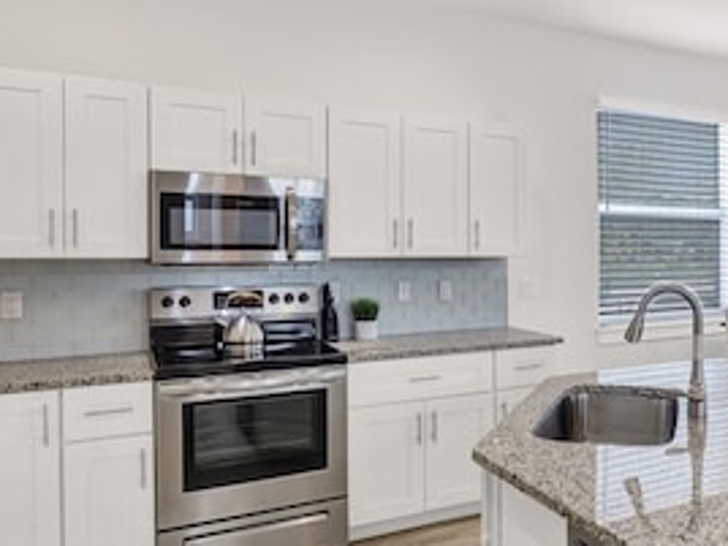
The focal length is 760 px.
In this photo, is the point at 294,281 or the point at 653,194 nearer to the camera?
the point at 294,281

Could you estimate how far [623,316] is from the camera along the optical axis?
4.70 metres

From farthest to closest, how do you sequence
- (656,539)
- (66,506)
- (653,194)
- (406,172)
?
(653,194) → (406,172) → (66,506) → (656,539)

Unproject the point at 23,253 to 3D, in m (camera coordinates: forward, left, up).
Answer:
(3.30, 1.23, 0.07)

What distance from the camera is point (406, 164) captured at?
382cm

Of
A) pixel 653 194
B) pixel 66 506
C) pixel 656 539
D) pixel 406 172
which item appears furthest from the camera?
pixel 653 194

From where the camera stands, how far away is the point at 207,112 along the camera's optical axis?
11.5 feet

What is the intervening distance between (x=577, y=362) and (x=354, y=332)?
1.48m

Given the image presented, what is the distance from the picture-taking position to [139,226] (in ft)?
11.3

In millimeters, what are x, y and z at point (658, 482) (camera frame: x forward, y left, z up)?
(1419, -582, -418)

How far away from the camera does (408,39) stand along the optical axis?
4184 mm

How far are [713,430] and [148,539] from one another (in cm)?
231

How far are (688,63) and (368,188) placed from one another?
2636mm

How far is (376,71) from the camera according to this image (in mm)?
4129

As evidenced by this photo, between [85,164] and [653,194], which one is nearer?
[85,164]

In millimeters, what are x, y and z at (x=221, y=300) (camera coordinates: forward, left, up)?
(3799, 611, -127)

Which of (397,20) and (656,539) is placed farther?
(397,20)

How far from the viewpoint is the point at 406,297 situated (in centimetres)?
414

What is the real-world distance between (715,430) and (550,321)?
8.84 ft

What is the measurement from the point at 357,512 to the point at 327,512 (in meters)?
0.15

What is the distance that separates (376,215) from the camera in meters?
3.77

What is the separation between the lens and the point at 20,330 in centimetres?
361

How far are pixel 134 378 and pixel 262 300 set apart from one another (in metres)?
0.80
